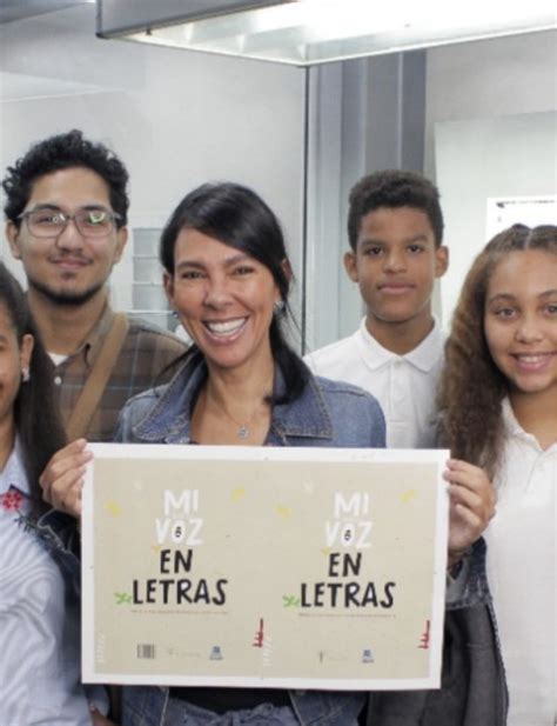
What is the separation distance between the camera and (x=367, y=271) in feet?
7.20

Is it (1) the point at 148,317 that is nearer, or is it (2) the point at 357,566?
(2) the point at 357,566

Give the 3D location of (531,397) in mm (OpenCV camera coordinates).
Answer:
(378, 51, 1790)

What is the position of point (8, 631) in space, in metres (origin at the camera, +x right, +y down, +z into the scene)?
(-0.34, 0.34, 1.52)

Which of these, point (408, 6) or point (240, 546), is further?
point (408, 6)

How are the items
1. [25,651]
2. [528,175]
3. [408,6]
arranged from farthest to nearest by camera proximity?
[528,175] → [408,6] → [25,651]

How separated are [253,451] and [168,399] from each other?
167 millimetres

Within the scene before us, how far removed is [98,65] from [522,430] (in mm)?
1286

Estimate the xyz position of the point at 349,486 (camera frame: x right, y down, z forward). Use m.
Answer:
(0.09, 0.16, 1.59)

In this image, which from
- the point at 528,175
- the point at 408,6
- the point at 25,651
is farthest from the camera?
the point at 528,175

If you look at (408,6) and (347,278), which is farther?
(347,278)

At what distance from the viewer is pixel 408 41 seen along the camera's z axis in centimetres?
221

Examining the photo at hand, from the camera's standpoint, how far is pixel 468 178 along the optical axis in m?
2.52

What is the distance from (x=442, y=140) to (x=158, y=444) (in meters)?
1.23

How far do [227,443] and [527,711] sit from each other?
1.83 ft

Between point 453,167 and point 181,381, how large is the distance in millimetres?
1065

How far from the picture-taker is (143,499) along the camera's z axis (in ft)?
5.24

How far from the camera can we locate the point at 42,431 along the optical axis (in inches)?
65.2

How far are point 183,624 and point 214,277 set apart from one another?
0.47 metres

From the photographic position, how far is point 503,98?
8.23ft

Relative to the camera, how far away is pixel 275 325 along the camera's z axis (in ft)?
5.73

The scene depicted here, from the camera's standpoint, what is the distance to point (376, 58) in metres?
2.65

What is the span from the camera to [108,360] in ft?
7.34
